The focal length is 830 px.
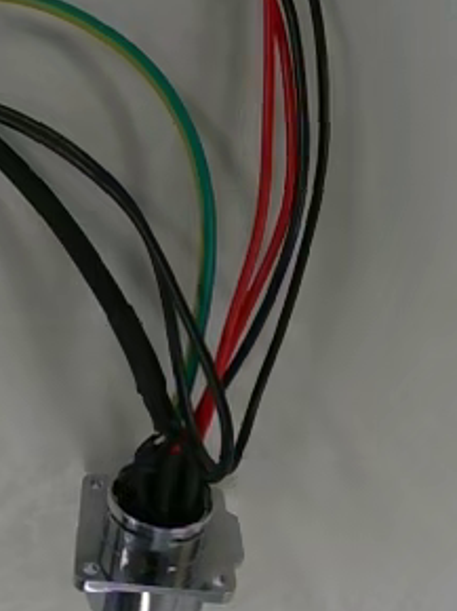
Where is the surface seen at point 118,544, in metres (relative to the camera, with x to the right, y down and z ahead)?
(-0.023, 0.050, 0.170)

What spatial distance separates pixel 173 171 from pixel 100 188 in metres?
0.02

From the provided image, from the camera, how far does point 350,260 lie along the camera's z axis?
186mm

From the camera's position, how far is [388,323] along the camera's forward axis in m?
0.19

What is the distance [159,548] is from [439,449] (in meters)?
0.07

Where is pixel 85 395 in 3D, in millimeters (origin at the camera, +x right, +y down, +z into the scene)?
(-33, 20, 187)

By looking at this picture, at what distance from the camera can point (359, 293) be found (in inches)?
7.36

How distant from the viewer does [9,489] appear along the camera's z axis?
0.617ft

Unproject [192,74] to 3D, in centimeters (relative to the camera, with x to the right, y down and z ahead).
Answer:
(-0.8, -5.0, 18.1)

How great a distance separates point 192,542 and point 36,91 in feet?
0.34

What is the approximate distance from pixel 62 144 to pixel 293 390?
0.246 feet

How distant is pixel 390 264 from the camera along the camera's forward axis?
0.613ft

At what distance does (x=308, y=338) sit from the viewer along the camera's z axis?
188mm

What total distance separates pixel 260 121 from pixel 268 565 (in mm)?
102

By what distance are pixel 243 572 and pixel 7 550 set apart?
5.5cm

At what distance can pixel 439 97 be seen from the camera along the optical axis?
0.18m

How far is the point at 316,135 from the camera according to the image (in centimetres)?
18.3

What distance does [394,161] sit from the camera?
0.606 feet
